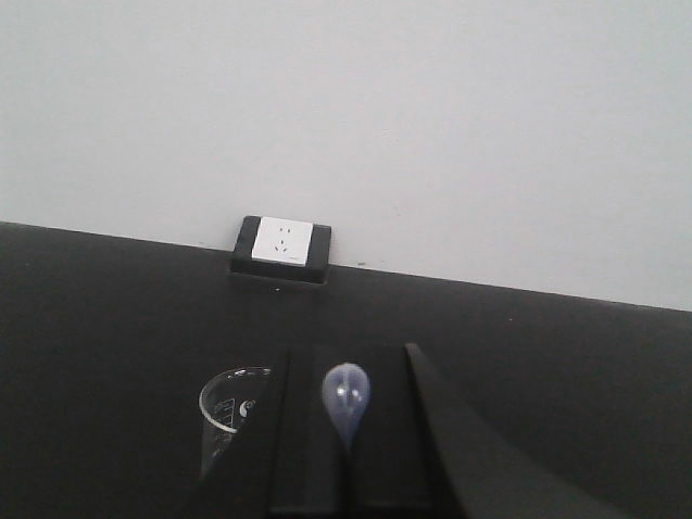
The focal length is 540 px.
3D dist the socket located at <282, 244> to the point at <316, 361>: 753 mm
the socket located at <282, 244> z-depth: 854 mm
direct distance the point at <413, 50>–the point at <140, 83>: 420 mm
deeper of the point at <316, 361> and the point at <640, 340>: The point at <640, 340>
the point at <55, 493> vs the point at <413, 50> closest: The point at <55, 493>
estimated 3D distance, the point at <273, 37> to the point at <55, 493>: 644 mm
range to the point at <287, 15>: 779 mm
